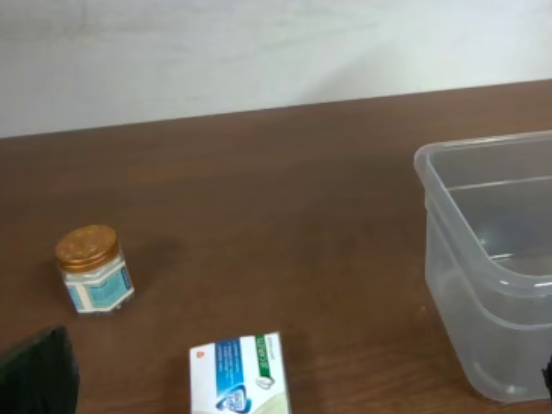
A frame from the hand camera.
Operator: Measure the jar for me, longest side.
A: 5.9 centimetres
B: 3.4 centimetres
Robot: A
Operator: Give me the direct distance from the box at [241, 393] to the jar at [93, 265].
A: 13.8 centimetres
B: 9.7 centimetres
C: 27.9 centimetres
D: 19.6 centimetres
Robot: A
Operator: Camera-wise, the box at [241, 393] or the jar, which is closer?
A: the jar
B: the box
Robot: B
